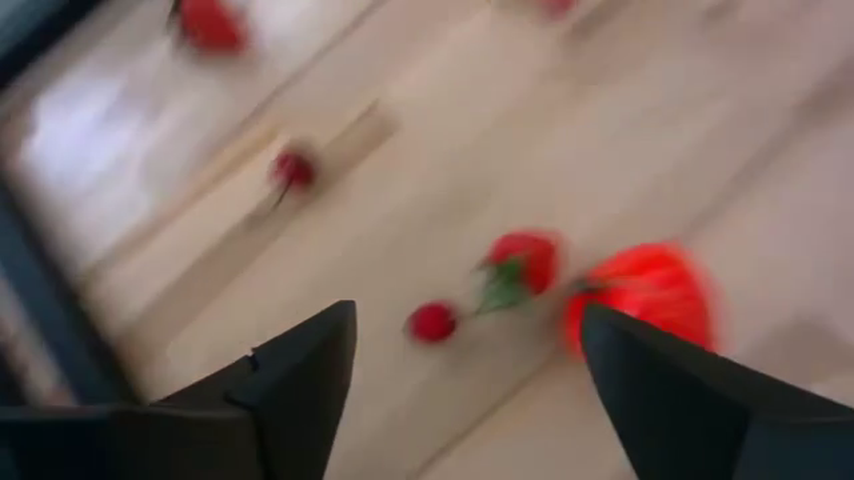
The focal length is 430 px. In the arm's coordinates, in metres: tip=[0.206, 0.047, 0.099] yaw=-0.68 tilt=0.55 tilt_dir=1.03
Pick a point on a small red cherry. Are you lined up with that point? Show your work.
Small red cherry: at (431, 324)
Going straight down, the gripper lands at: (471, 325)
Offset right in the image ~ -0.019 m
Offset up in the image ~ 0.000 m
Image right, in the arm's axes = (cos(yaw), sin(yaw)) = (cos(-0.68), sin(-0.68)) = (0.778, -0.629)
Image up, in the arm's axes = (-sin(yaw), cos(yaw)) = (0.629, 0.778)
Move = offset right * image right + offset up * image up = -0.019 * (0.778, -0.629) + 0.000 * (0.629, 0.778) = (-0.015, 0.012) m
New position = tip + move = (0.206, 0.047) + (-0.015, 0.012) = (0.191, 0.059) m
Length of the move = sqrt((-0.015)**2 + 0.012**2) = 0.019 m
Lined up (within 0.02 m)? 0.019 < 0.02, so yes
